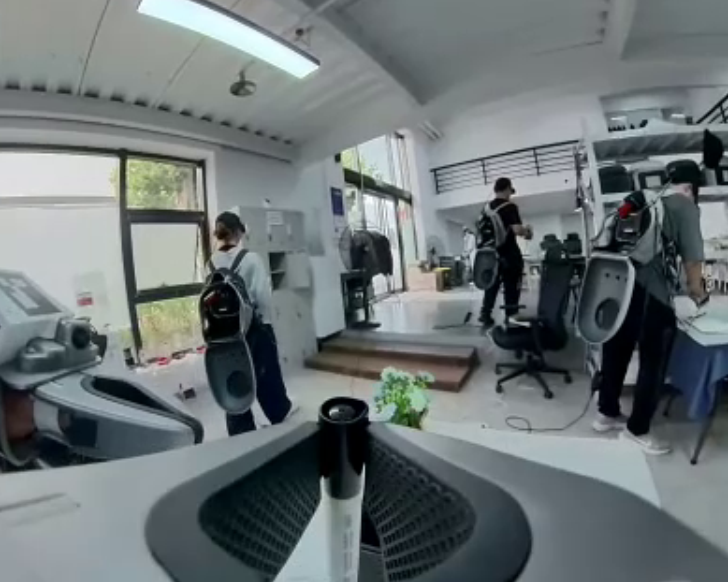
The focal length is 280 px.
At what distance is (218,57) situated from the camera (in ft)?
5.373

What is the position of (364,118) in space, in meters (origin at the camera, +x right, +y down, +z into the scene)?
(0.017, -1.958, 2.907)

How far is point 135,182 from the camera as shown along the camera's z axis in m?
2.263

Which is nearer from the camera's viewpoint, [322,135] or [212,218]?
[212,218]

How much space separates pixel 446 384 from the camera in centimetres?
224.2

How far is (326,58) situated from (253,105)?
38.44 inches

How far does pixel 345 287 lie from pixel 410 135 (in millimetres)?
3415

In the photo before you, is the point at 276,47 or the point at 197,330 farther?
the point at 197,330

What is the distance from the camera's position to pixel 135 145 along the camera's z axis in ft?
6.939

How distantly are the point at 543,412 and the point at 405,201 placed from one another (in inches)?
176.36

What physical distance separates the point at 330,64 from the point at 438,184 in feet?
13.097

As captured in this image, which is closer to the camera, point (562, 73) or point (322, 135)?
point (562, 73)

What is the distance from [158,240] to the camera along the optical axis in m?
2.503

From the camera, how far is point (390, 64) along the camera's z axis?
202.6cm

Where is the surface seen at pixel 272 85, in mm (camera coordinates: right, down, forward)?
(-829, -1914, 2182)

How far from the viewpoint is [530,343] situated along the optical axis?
6.565 feet

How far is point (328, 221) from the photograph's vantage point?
13.961 feet
